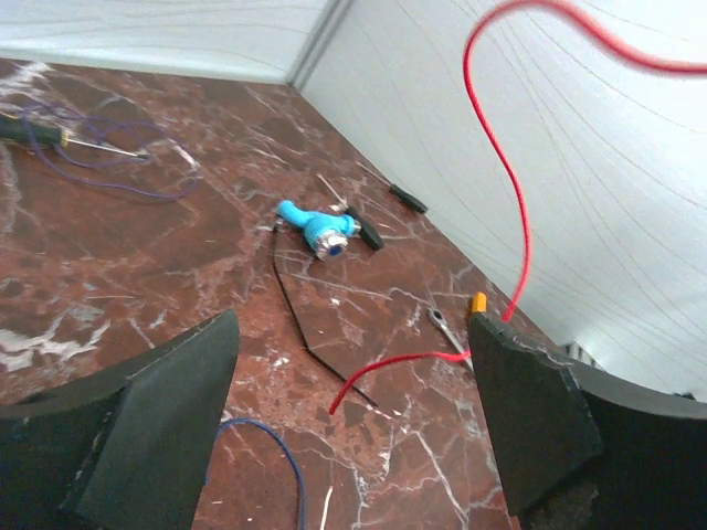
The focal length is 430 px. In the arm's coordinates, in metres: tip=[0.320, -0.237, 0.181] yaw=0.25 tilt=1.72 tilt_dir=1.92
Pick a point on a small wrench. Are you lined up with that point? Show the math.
Small wrench: pixel (435, 315)
Going straight down, the gripper lands at: (164, 499)
Gap right in the picture ≈ 0.256 m
Gap up in the picture ≈ 0.279 m
Picture right, in the arm's axes = (cos(yaw), sin(yaw)) = (cos(0.25), sin(0.25)) = (0.969, 0.247)
Picture up, in the arm's axes = (-sin(yaw), cos(yaw)) = (-0.247, 0.969)
Move = gap right · picture right + gap up · picture up = 0.256 · (0.969, 0.247) + 0.279 · (-0.247, 0.969) = (0.179, 0.334) m
Goal = tip + move = (0.320, -0.237) + (0.179, 0.334) = (0.499, 0.097) m
Distance to move = √(0.179² + 0.334²) = 0.379 m
Lined up (within 0.02 m)? 0.379 ≥ 0.02, so no
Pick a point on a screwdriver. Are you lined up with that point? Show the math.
Screwdriver: pixel (13, 131)
Going straight down, the gripper lands at: (164, 499)
Gap right in the picture ≈ -0.205 m
Gap up in the picture ≈ 0.229 m
Picture right, in the arm's axes = (cos(yaw), sin(yaw)) = (cos(0.25), sin(0.25)) = (0.969, 0.247)
Picture up, in the arm's axes = (-sin(yaw), cos(yaw)) = (-0.247, 0.969)
Move = gap right · picture right + gap up · picture up = -0.205 · (0.969, 0.247) + 0.229 · (-0.247, 0.969) = (-0.255, 0.171) m
Goal = tip + move = (0.320, -0.237) + (-0.255, 0.171) = (0.065, -0.066) m
Distance to move = √((-0.255)² + 0.171²) = 0.307 m
Lined up (within 0.02 m)? 0.307 ≥ 0.02, so no
